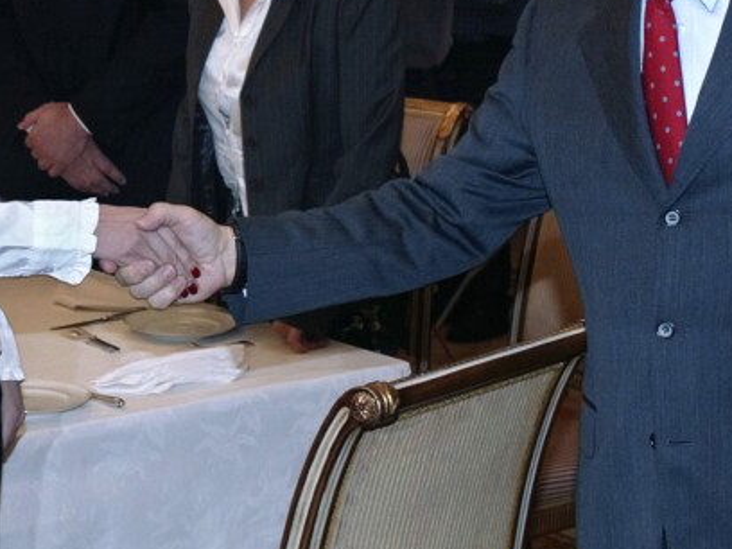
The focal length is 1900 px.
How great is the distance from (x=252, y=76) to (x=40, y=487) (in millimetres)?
1089

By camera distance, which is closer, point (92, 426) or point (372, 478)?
point (372, 478)

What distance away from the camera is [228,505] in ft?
9.04

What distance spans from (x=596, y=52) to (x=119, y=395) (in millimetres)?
974

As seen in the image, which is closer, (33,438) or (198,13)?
(33,438)

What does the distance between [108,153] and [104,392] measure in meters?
1.45

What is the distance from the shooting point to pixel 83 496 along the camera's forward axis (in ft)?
8.50

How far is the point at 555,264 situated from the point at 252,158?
0.66 m

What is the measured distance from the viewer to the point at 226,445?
2.74 m

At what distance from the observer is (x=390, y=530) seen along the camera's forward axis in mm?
2155

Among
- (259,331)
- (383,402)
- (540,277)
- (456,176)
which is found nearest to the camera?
(383,402)

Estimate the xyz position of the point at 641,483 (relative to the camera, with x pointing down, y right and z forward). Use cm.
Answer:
(22, 28, 199)

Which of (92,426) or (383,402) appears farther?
(92,426)

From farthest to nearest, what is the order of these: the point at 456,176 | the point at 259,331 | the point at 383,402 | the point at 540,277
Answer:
the point at 540,277
the point at 259,331
the point at 456,176
the point at 383,402

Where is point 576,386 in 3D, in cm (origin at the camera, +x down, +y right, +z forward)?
(30, 57, 520)

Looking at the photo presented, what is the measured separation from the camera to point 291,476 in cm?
283

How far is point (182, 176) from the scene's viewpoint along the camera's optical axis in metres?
3.54

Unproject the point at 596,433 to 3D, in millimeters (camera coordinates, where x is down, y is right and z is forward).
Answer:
(169, 245, 2051)

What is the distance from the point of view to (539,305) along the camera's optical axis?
12.3 feet

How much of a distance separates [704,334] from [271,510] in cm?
104

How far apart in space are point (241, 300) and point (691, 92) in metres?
0.68

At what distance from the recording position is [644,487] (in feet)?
6.53

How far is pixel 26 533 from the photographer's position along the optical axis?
2.55m
